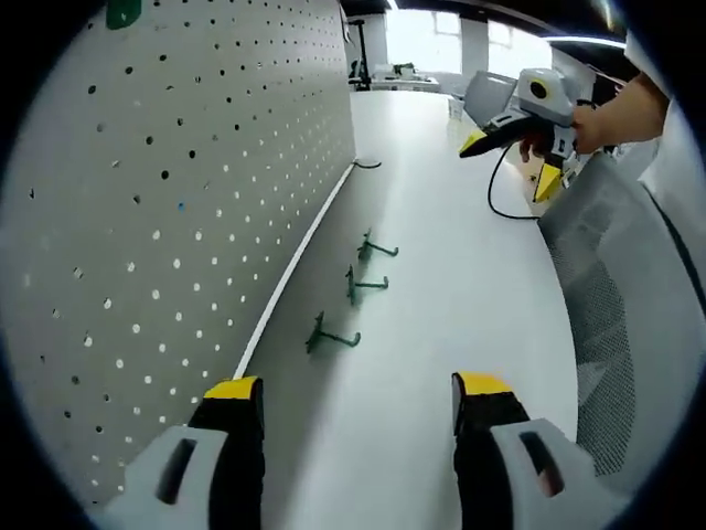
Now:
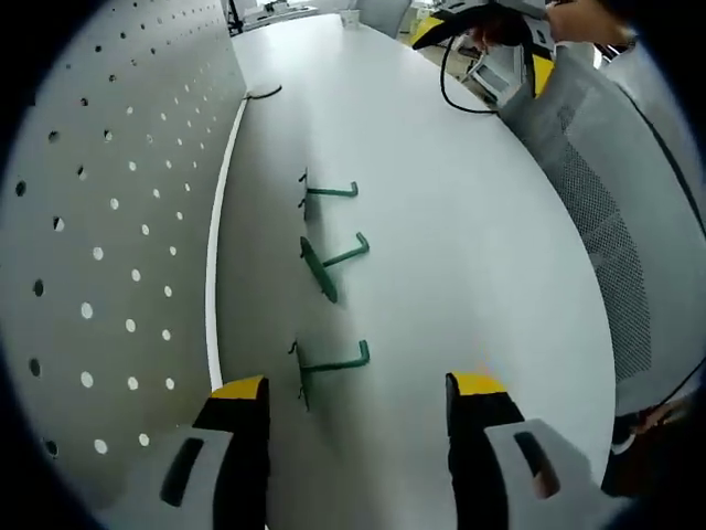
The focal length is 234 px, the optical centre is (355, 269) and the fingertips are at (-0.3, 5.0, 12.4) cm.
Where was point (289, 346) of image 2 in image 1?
[317, 314]
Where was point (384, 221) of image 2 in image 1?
[407, 276]
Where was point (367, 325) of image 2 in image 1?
[366, 325]
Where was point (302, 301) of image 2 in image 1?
[335, 297]
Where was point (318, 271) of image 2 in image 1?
[351, 286]
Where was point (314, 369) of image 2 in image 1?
[322, 334]
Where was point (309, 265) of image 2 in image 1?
[348, 282]
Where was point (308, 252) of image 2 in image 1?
[350, 274]
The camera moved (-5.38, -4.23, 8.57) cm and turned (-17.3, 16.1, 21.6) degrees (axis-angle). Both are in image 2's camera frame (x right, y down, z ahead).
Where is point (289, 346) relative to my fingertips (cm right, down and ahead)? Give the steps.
Match in image 1: (317, 314)
Lens distortion: small
With the camera's turn undone = (317, 314) rotated by (17.3, -16.1, -21.6) degrees = (255, 269)
Disparity in y = 269 - 346 = -77 px
Pixels from centre = 269 - 269 = 0 px
Depth = (focal length * move down - pixels from centre * move ahead) / disparity = (234 * (-4.23) - 0 * 8.57) / (-77) = (-989.82 - 0) / (-77) = -989.82 / (-77) = 12.9 cm
Right of the camera: about -3.9 cm
Down from the camera: about 4.5 cm
Offset = (right, down, depth) - fingertips = (-3.9, 4.5, 12.9) - (-0.3, 5.0, 12.4) = (-3.6, -0.5, 0.5) cm
Between the fingers? maybe
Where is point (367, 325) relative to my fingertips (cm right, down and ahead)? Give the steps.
Match in image 1: (366, 325)
Lens distortion: small
With the camera's turn undone = (366, 325) rotated by (17.3, -16.1, -21.6) degrees = (308, 259)
Disparity in y = 259 - 325 = -66 px
Pixels from centre = 259 - 269 = -10 px
Depth = (focal length * move down - pixels from centre * move ahead) / disparity = (234 * (-4.23) - (-10) * 8.57) / (-66) = (-989.82 - (-85.7)) / (-66) = -904.12 / (-66) = 13.7 cm
Right of the camera = (x - centre x) * depth / focal length = (367 - 355) * 13.7 / 234 = 0.7 cm
Down from the camera = (y - centre y) * depth / focal length = (325 - 269) * 13.7 / 234 = 3.3 cm
Offset = (right, down, depth) - fingertips = (0.7, 3.3, 13.7) - (-0.3, 5.0, 12.4) = (1.0, -1.7, 1.3) cm
Between the fingers? maybe
